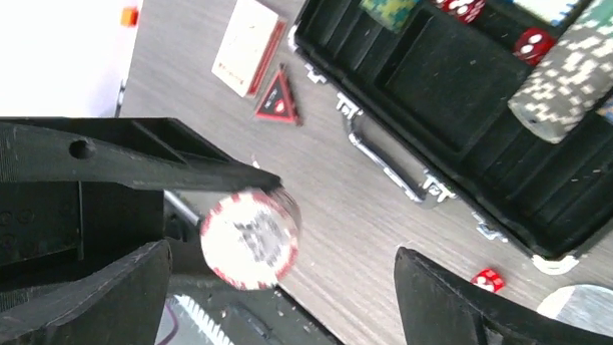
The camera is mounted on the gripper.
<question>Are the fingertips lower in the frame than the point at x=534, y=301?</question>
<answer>No</answer>
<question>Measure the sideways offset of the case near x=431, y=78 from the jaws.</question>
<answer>Right by 11.6cm</answer>
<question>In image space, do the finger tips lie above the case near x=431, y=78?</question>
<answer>No</answer>
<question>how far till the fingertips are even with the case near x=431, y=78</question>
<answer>21.4cm</answer>
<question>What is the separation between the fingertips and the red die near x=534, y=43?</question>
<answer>23.8cm</answer>
